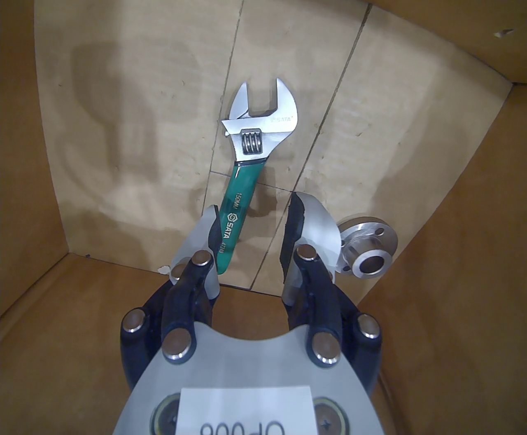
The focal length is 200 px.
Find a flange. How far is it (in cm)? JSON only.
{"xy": [366, 249], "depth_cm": 14.0}
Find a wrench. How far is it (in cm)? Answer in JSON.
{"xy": [255, 123], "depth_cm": 11.0}
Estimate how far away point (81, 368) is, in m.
0.113
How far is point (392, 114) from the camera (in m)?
0.111
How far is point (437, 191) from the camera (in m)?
0.135
